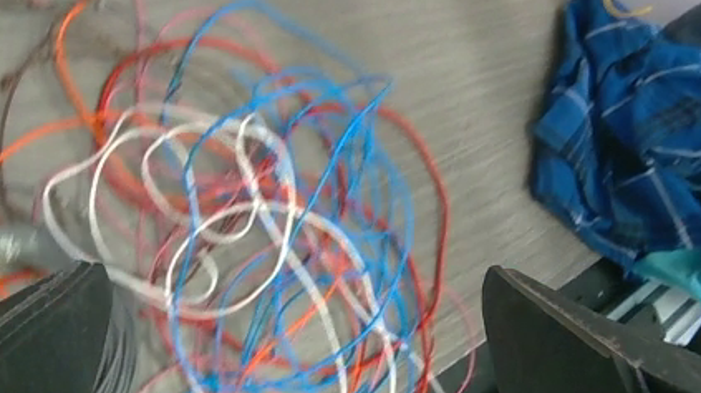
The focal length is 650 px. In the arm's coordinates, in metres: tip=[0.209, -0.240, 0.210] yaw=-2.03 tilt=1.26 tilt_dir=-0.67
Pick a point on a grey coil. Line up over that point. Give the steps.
Grey coil: pixel (22, 244)
Going straight down, the gripper lands at: (67, 349)
Gap right in the picture ≈ -0.030 m
Gap up in the picture ≈ 0.042 m
Picture right, in the arm's axes = (cos(yaw), sin(yaw)) = (cos(-2.03), sin(-2.03)) = (-0.443, -0.896)
Picture up, in the arm's axes = (-sin(yaw), cos(yaw)) = (0.896, -0.443)
Move = gap right × picture right + gap up × picture up = -0.030 × (-0.443, -0.896) + 0.042 × (0.896, -0.443) = (0.051, 0.008) m
New position = tip + move = (0.209, -0.240) + (0.051, 0.008) = (0.260, -0.232) m
Length of the move = √(0.051² + 0.008²) = 0.052 m
Lined up already (within 0.02 m)? 0.052 ≥ 0.02, so no
